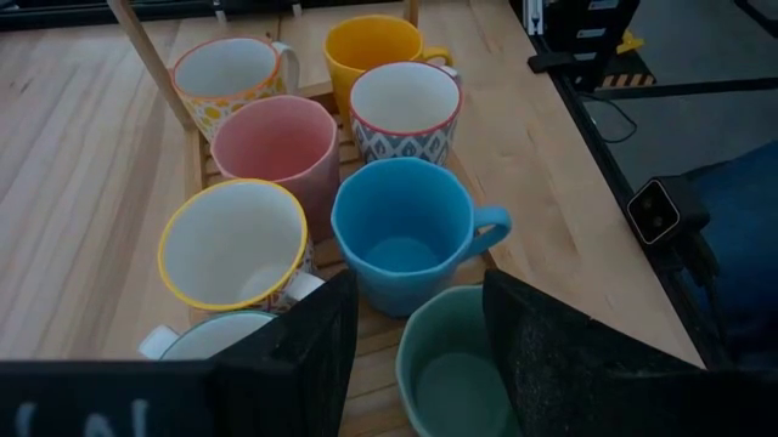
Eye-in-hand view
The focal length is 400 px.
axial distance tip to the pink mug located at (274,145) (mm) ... 236
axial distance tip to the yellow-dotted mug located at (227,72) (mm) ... 266
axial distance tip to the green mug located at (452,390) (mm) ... 119
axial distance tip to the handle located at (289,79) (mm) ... 280
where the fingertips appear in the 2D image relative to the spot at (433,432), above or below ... above
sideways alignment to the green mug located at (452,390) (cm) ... 3.2 to the right
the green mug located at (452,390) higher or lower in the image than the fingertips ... lower
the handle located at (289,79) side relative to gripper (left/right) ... left
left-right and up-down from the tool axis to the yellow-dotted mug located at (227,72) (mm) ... 153 to the left, 62 up
